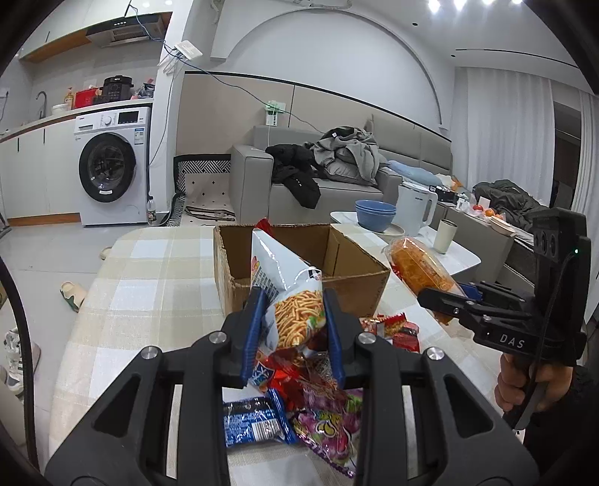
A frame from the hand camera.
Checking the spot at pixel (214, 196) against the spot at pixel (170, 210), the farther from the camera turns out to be the spot at pixel (214, 196).
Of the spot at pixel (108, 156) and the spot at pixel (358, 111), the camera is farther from the spot at pixel (358, 111).
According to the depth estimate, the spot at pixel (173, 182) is two hundred twenty-eight centimetres from the camera.
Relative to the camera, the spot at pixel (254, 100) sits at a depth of two hundred thirty-three centimetres.
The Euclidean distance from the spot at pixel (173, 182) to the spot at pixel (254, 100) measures one hundred thirty-three centimetres.
